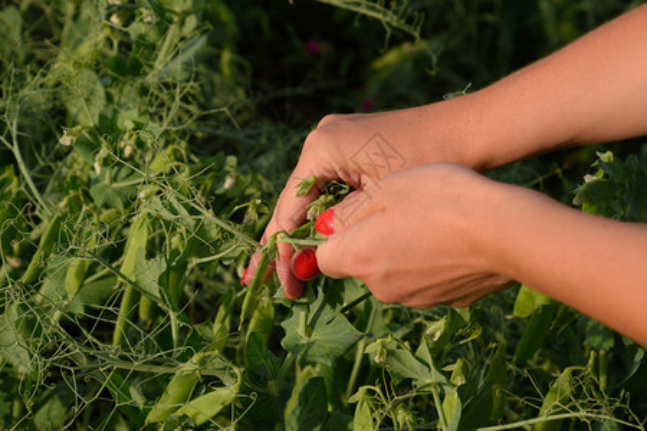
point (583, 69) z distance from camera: 652 mm.
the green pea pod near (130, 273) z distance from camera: 677 mm.
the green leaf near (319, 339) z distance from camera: 636 mm.
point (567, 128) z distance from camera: 661 mm.
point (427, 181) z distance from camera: 583 mm.
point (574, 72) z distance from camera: 654 mm.
